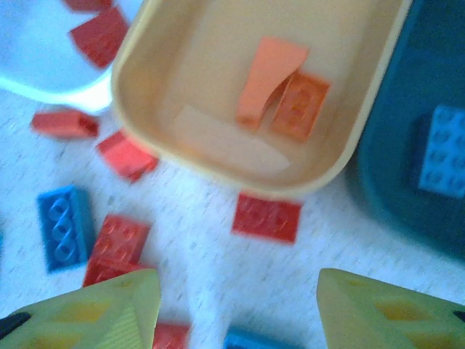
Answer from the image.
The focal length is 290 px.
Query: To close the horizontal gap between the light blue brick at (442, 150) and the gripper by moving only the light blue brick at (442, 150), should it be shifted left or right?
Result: Left.
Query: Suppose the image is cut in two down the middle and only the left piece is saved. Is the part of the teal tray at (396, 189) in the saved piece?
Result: No.
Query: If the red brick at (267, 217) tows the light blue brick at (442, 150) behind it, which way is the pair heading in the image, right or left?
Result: Left.
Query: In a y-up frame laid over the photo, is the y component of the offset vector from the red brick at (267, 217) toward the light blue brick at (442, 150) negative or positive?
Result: Positive.
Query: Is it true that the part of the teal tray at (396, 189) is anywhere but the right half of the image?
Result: No.
